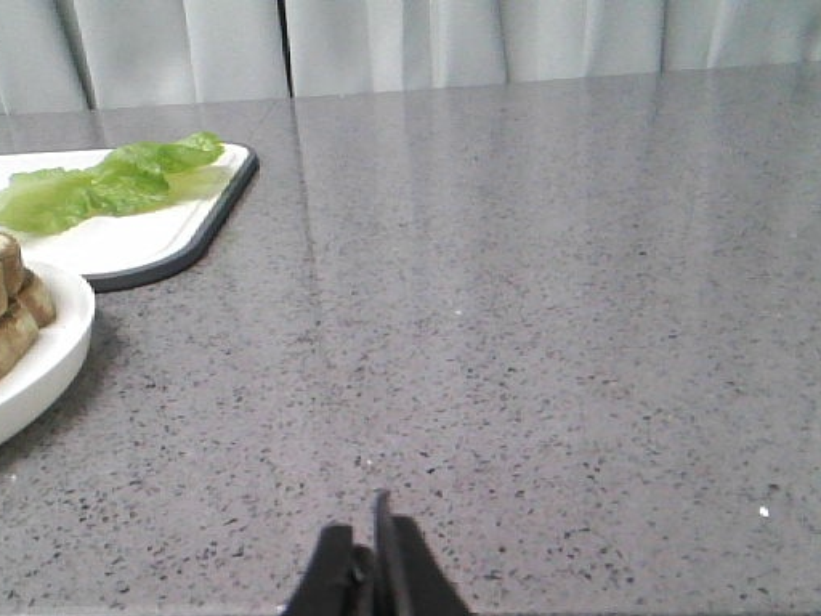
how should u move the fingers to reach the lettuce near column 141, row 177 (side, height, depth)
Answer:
13.1 cm to the left / 1.2 cm up / 37.3 cm forward.
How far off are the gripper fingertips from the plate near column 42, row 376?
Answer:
19.4 cm.
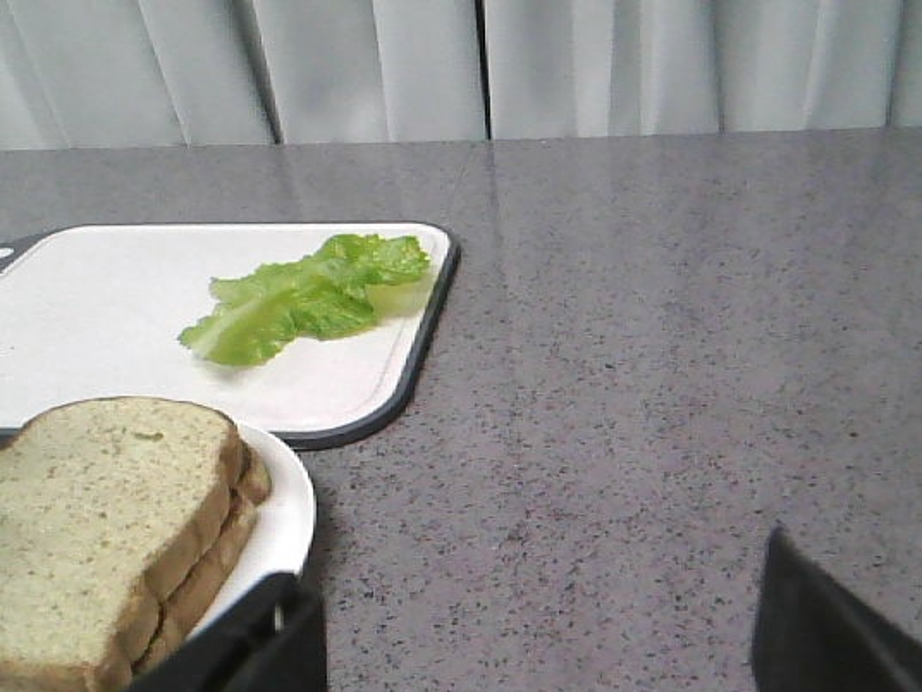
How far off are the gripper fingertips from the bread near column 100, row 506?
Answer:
26.8 cm.
